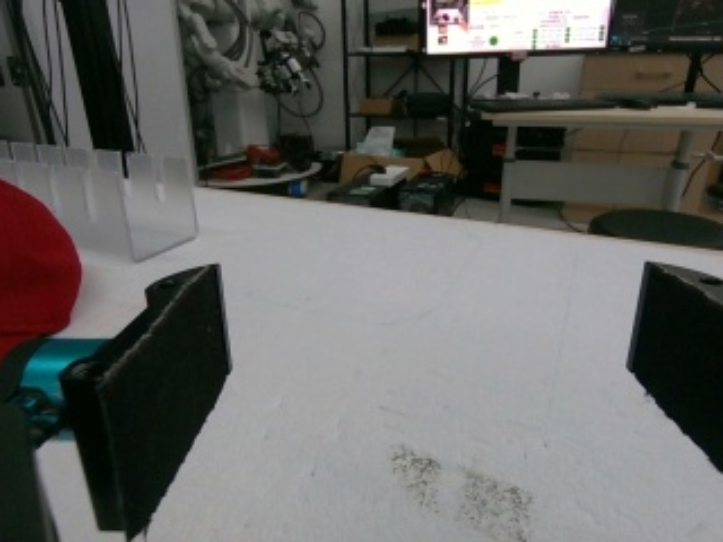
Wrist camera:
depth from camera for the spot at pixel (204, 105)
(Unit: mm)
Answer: The z-distance from the camera to the spot at pixel (204, 105) is 2941 mm.
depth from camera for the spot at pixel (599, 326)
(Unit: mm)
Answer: The z-distance from the camera to the spot at pixel (599, 326) is 266 mm.
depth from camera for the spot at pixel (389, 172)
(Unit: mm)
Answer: The z-distance from the camera to the spot at pixel (389, 172) is 1888 mm.
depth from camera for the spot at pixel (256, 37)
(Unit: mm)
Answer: The z-distance from the camera to the spot at pixel (256, 37) is 3051 mm.
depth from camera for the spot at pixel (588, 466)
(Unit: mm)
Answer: The z-distance from the camera to the spot at pixel (588, 466) is 175 mm.
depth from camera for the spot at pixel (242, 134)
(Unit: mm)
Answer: The z-distance from the camera to the spot at pixel (242, 134) is 3058 mm.
